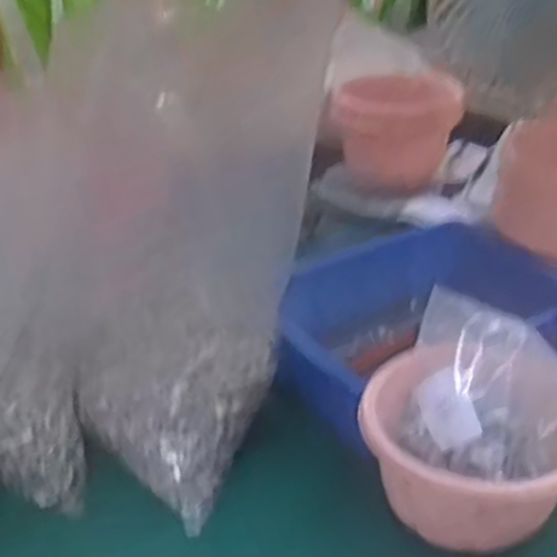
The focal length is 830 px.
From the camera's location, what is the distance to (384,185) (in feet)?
3.512

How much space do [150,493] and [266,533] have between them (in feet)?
0.295

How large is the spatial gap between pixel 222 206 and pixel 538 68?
50.3 cm

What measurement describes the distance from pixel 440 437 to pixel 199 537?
180mm

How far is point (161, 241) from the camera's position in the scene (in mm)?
582

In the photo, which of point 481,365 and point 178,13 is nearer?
point 178,13

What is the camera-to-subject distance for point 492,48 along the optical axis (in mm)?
935

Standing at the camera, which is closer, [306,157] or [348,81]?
[306,157]

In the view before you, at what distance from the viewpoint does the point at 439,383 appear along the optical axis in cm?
56.9

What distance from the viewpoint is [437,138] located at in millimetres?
1031

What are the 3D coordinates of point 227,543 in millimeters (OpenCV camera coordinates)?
(-36, 184, 559)

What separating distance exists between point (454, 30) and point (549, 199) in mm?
277

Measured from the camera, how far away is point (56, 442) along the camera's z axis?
57.8cm

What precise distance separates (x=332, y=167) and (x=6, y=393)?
1.987 feet

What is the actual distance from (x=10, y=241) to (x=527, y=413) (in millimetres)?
359

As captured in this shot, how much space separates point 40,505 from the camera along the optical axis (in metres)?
0.579

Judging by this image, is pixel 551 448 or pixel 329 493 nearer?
pixel 551 448

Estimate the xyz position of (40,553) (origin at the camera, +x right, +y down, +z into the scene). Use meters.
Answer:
(-0.162, 0.187, 0.544)

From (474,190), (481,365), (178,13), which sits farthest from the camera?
(474,190)

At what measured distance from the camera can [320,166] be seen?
1.077 meters

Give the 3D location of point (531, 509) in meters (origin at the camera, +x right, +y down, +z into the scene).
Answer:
(0.161, 0.147, 0.513)

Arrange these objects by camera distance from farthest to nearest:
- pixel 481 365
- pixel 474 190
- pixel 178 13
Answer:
pixel 474 190 > pixel 481 365 > pixel 178 13

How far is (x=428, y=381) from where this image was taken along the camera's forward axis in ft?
1.878
